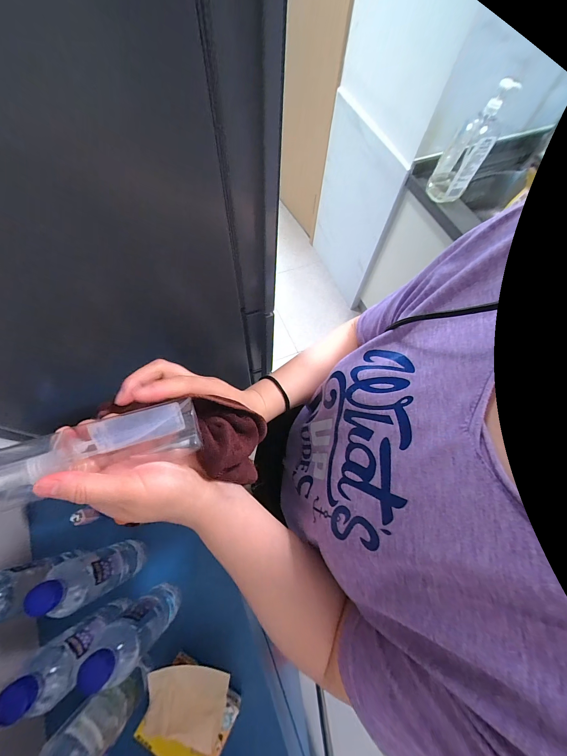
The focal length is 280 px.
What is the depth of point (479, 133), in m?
0.766
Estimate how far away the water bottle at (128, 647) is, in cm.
39.8
